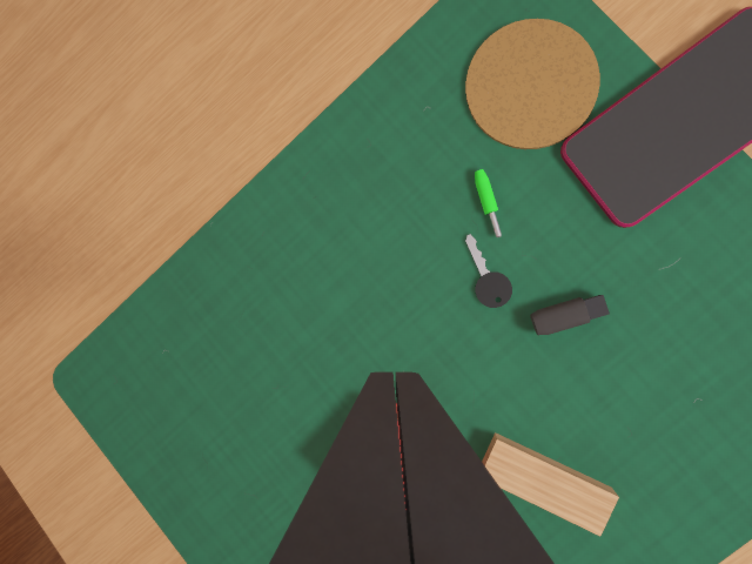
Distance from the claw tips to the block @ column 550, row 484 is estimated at 232 mm.
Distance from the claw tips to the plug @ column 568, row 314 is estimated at 212 mm.
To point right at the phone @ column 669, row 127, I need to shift 187 mm right and 46 mm up.
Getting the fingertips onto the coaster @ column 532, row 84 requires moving 105 mm right, 71 mm up and 240 mm forward.
